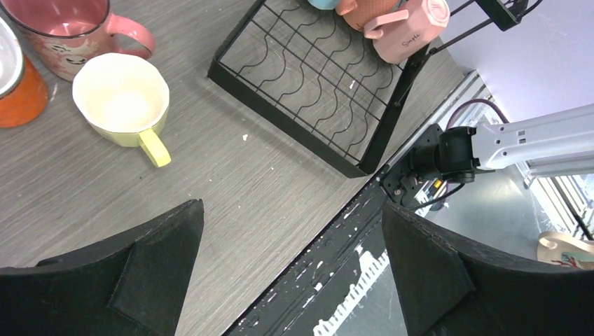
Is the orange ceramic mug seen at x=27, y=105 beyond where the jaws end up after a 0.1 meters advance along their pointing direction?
yes
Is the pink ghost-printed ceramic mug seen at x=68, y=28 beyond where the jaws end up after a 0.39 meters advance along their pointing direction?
no
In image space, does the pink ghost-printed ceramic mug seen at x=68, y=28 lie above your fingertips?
yes
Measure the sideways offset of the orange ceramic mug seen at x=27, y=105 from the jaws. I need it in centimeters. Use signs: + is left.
+28.5
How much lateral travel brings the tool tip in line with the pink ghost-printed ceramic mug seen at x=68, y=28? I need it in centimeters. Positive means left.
+27.9
